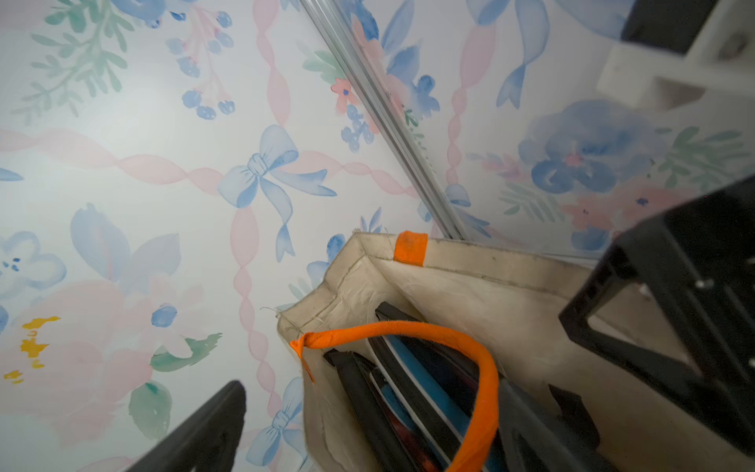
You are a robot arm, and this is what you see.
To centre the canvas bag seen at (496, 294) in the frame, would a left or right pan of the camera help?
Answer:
right
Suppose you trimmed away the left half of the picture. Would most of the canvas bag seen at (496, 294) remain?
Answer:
yes
